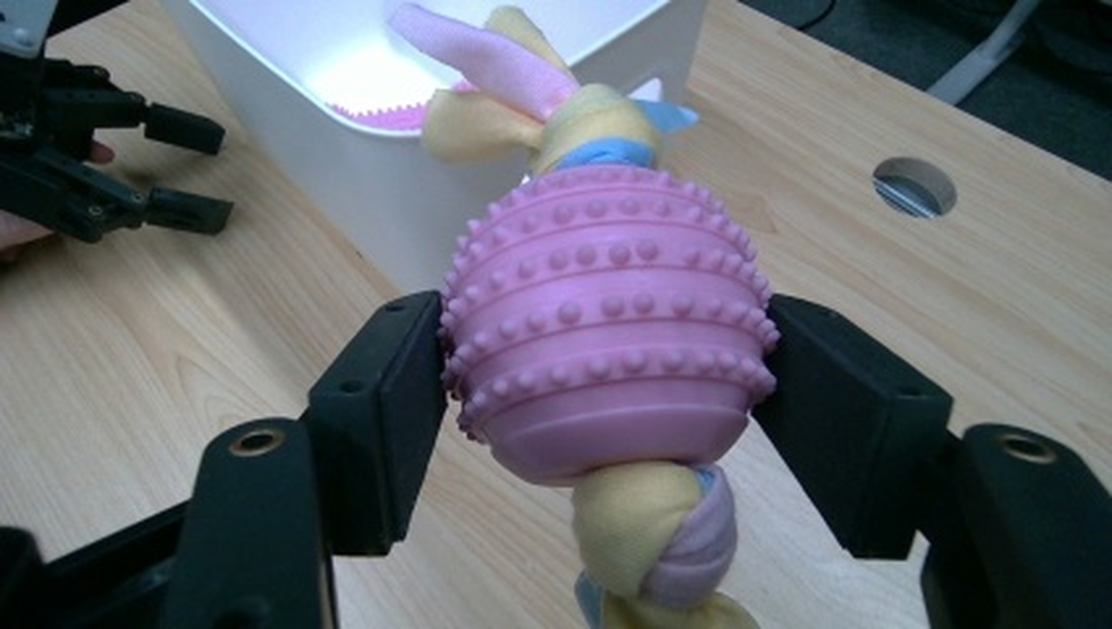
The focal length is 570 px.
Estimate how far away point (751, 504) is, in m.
0.260
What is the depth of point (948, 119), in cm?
38.1
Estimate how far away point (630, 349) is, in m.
0.074
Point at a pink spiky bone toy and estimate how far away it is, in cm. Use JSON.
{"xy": [612, 334], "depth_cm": 7.6}
